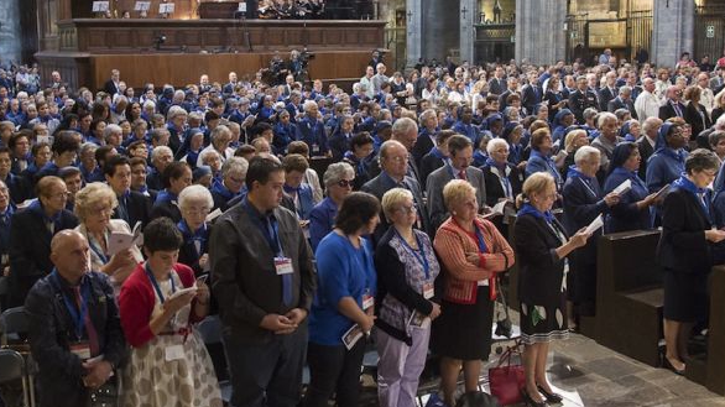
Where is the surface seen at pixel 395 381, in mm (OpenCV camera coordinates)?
(208, 1134, 5451)

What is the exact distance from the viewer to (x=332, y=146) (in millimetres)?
12748

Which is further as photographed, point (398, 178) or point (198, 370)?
point (398, 178)

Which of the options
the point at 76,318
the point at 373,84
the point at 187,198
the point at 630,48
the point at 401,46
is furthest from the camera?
the point at 401,46

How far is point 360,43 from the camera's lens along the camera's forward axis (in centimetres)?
2511

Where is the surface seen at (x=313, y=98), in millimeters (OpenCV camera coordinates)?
(-973, -2092, 16976)

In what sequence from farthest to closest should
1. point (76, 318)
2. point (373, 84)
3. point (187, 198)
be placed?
point (373, 84) → point (187, 198) → point (76, 318)

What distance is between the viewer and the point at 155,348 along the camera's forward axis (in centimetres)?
448

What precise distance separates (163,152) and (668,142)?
4.79m

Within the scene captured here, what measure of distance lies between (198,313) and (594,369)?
373 centimetres

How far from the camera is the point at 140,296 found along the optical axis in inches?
174

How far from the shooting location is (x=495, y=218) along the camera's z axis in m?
8.92

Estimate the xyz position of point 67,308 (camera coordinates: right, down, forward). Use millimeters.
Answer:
(-1489, 531, 4287)

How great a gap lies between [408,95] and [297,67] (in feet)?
12.6

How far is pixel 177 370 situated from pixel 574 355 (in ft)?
13.1

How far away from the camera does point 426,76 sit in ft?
74.0

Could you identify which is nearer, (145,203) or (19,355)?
(19,355)

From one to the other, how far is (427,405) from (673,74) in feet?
55.7

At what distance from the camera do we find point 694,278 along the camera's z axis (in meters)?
6.73

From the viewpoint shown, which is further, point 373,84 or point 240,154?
point 373,84

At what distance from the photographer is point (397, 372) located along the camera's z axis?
5.44 metres

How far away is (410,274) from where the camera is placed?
5.28 meters

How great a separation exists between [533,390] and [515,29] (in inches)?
970
